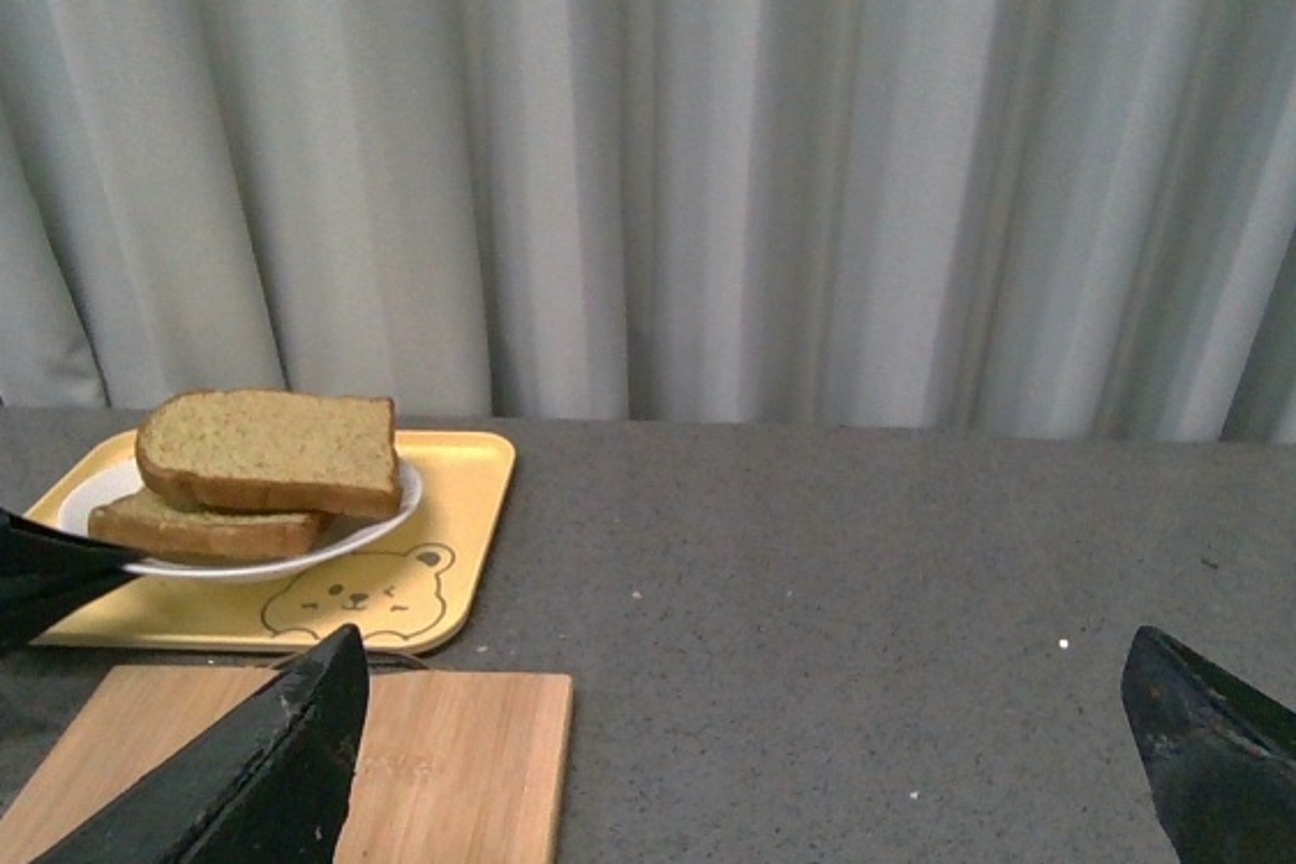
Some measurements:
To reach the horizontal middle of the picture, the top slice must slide right.
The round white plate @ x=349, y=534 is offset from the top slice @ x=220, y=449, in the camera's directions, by 0.071m to the right, 0.050m down and 0.013m forward.
